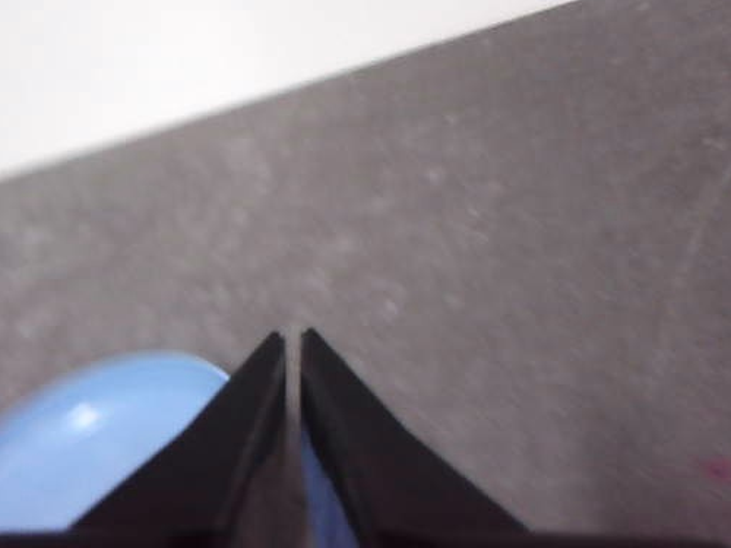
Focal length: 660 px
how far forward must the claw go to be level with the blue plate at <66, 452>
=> About 17.7 cm, forward only.
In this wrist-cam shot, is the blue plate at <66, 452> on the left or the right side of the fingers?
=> Left for the blue plate at <66, 452>.
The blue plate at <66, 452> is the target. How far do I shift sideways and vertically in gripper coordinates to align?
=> The gripper should go 12.0 cm to the left and 18.5 cm down.
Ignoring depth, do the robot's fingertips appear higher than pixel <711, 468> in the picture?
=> Yes.
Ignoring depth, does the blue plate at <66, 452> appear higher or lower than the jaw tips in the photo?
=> The blue plate at <66, 452> is lower in the photo.
